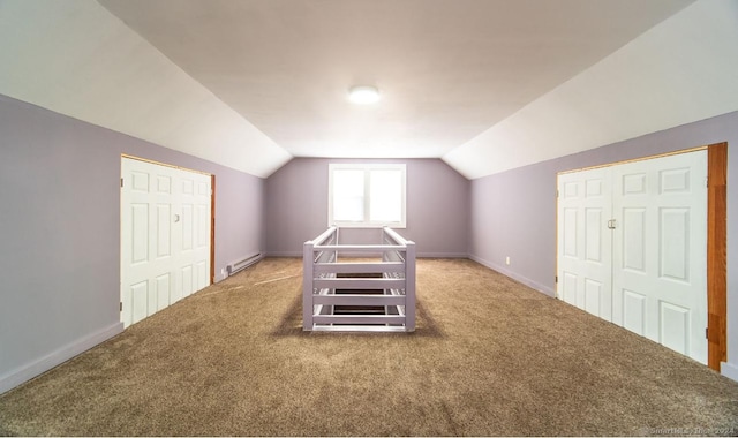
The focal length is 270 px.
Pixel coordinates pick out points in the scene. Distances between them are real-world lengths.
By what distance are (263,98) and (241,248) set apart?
340 cm

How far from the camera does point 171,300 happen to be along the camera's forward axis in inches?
137

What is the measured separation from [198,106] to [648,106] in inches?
173

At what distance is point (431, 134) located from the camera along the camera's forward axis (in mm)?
4586

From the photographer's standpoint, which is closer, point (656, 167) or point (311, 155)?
point (656, 167)

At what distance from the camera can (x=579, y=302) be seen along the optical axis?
3441mm

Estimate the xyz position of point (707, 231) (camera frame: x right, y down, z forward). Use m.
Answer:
(2.68, 0.10, 2.17)

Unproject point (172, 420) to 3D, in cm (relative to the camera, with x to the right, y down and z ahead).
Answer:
(-113, 116, 157)

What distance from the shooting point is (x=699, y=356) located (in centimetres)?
221

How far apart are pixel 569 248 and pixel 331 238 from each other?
354 cm

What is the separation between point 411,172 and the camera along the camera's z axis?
677 cm

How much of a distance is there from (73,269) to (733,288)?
16.8ft

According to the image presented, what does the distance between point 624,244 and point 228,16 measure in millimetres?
4048

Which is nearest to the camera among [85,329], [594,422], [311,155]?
[594,422]

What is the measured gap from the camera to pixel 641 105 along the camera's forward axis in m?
2.40

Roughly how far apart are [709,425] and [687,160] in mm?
1972

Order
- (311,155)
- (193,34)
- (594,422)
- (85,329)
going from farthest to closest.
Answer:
(311,155)
(85,329)
(193,34)
(594,422)

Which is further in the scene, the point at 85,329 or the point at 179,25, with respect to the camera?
the point at 85,329

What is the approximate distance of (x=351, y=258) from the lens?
668cm

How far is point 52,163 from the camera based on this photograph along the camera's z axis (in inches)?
83.0

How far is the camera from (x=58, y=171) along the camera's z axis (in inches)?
84.7

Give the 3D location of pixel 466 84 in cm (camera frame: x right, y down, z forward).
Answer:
(97, -133, 272)

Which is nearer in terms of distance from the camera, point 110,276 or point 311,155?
point 110,276
